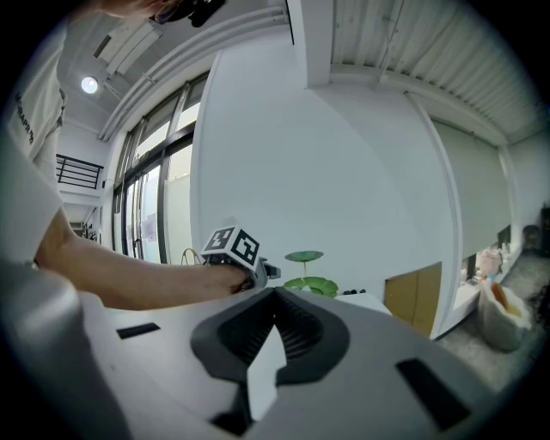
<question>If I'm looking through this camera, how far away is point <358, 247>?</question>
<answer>75.3 cm, roughly.</answer>
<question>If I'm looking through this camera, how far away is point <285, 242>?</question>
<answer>84.0 cm, roughly.</answer>
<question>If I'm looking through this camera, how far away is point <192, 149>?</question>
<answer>102.4 cm, roughly.</answer>
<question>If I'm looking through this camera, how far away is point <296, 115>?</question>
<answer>85.8 cm, roughly.</answer>
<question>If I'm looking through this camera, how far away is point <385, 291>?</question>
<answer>69.5 cm, roughly.</answer>
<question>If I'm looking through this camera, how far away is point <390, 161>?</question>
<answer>72.3 cm, roughly.</answer>
